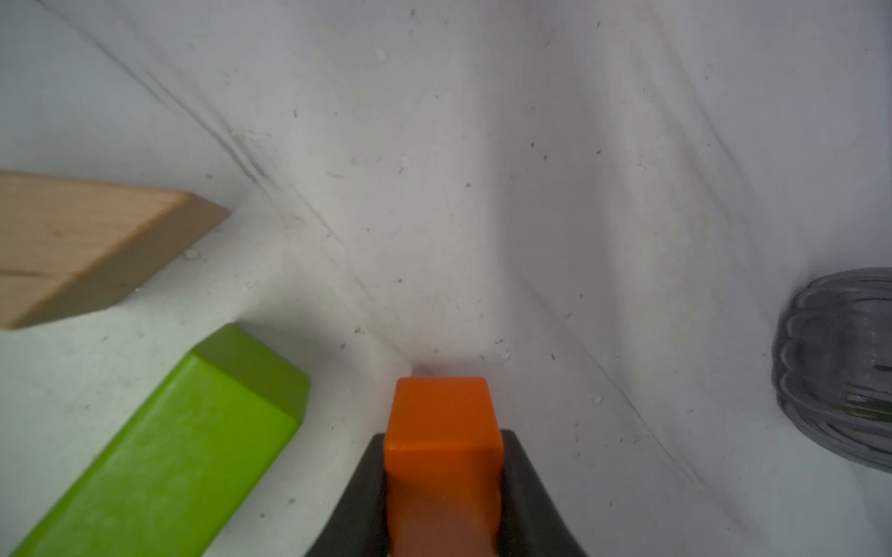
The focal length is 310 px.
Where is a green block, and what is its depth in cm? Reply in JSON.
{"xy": [169, 457], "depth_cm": 6.8}
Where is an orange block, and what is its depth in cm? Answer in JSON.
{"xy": [441, 420], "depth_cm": 8.3}
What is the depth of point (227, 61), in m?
0.092
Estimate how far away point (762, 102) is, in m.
0.171
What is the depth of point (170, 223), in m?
0.071
